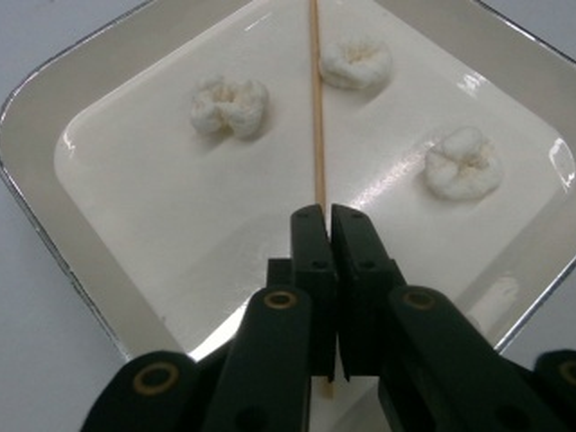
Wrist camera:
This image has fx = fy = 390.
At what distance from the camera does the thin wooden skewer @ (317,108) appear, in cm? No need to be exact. 14 centimetres
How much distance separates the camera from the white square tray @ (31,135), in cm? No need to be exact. 12 centimetres
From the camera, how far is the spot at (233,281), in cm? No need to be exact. 11 centimetres
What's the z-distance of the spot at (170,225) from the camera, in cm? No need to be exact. 12 centimetres
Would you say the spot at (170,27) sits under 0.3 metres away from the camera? Yep
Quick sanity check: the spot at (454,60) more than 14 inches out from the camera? Nope
